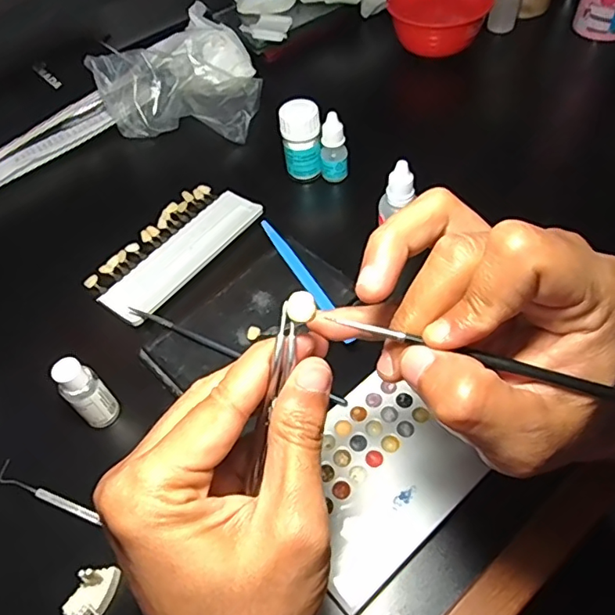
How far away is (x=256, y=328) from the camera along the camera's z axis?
381mm

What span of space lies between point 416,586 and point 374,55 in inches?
23.90

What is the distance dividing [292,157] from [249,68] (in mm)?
171

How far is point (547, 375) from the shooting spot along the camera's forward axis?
0.188 m

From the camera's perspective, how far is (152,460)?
182 mm

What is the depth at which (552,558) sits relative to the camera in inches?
11.53

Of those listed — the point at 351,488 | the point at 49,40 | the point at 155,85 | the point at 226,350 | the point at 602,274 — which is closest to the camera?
the point at 602,274

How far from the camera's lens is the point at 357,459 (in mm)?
327

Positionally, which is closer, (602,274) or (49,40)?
(602,274)

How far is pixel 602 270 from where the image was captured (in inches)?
6.95

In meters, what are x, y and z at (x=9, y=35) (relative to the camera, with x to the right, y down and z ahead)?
(-0.325, -0.296, 0.587)

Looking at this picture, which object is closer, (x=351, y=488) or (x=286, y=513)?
(x=286, y=513)

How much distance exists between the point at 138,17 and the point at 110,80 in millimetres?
229

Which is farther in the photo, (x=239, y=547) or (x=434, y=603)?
(x=434, y=603)

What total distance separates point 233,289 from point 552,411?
10.70 inches

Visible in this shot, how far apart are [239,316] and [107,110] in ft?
1.001

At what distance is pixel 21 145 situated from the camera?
21.06 inches

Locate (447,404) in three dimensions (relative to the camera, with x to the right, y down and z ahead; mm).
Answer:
(45, 31, 172)

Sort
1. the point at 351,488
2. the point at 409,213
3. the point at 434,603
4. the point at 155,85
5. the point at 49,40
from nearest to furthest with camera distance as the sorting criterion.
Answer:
the point at 409,213
the point at 434,603
the point at 351,488
the point at 155,85
the point at 49,40

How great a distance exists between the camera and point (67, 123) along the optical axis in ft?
1.805

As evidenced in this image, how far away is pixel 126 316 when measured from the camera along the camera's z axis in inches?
16.08

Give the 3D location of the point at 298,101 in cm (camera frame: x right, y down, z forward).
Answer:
(-0.8, -17.4, 45.5)

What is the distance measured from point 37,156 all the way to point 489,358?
50.6cm
